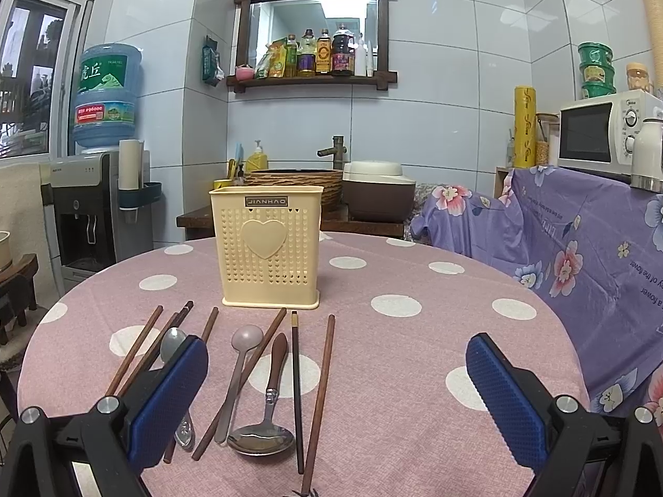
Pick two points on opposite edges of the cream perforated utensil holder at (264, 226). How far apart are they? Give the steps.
Real size ≈ 13.2 cm
Opposite edges: (216, 245), (318, 247)
Size in pixels = √((318 − 216)² + (247 − 245)²) = 102 px
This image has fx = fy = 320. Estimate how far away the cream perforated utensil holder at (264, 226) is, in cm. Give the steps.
Distance from the camera = focal length × real size / size in pixels = 320 × 13.2 / 102 = 41.4 cm
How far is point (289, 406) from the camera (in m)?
0.243
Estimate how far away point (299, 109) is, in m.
1.371
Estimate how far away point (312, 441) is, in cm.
20.4
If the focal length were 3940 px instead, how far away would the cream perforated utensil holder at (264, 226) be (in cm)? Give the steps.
Distance from the camera = focal length × real size / size in pixels = 3940 × 13.2 / 102 = 509.9 cm
